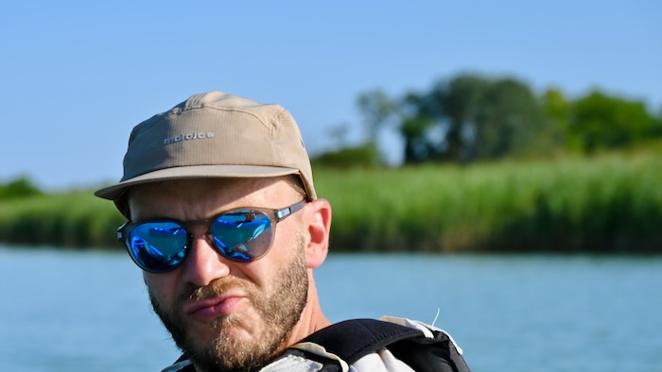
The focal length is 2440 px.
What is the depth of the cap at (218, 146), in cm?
214.0
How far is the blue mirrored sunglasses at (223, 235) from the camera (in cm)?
212.9
